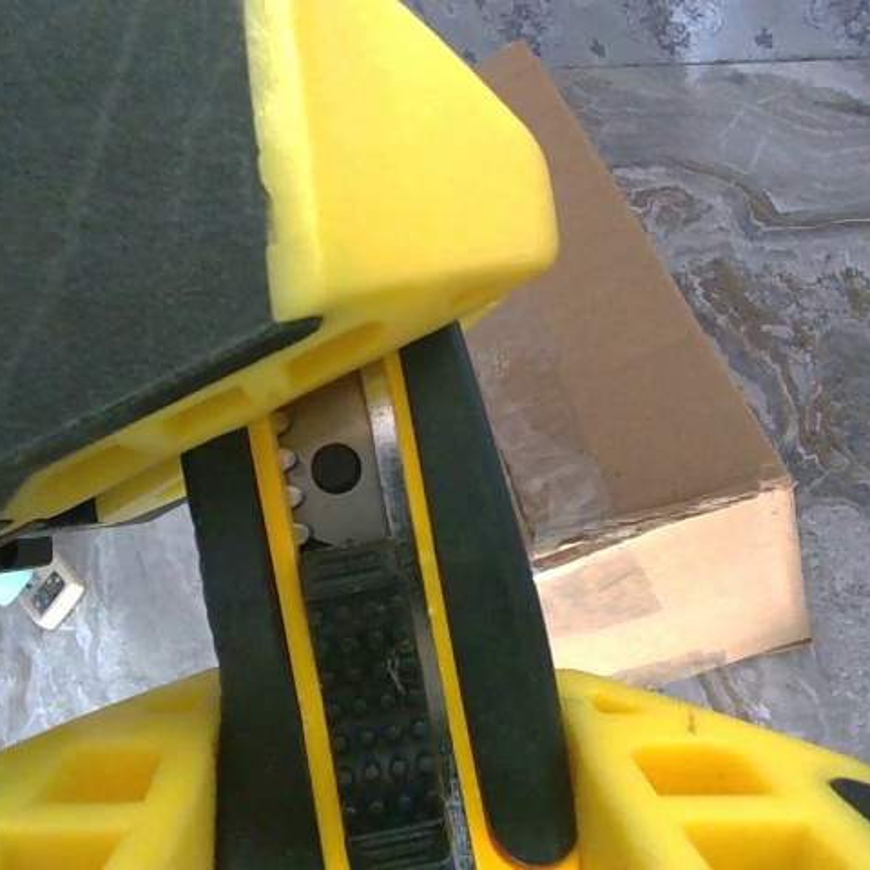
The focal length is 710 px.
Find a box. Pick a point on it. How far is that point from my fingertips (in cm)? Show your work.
Where the fingertips would meet: at (405, 703), depth: about 9.3 cm
Box: at (651, 484), depth: about 18.2 cm
Forward = object depth - fingertip depth = 18.2 - 9.3 = 8.9 cm
Right of the fingertips: about 6.4 cm
Down from the fingertips: about -2.3 cm
Straight-line distance = sqrt(forward^2 + right^2 + down^2) = sqrt(8.9^2 + 6.4^2 + (-2.3)^2) = 11.2 cm
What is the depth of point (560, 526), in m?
0.187
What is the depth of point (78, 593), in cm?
49.7
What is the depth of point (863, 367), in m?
0.341
